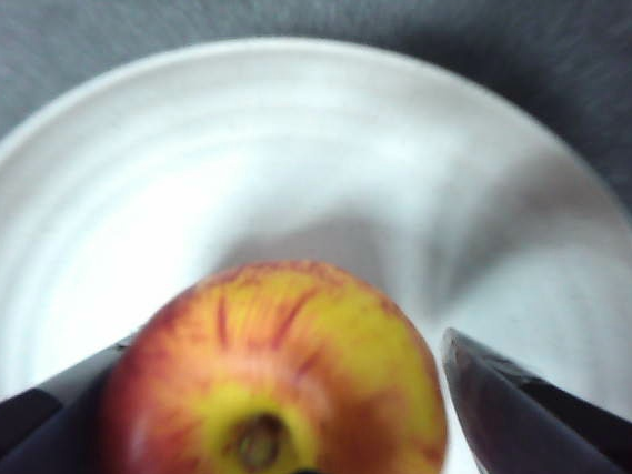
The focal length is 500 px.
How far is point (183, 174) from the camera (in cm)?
13.4
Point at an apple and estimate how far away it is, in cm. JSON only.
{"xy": [279, 370], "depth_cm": 8.5}
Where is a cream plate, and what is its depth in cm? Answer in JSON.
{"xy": [199, 160], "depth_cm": 13.2}
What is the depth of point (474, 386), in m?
0.115
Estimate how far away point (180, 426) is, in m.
0.083
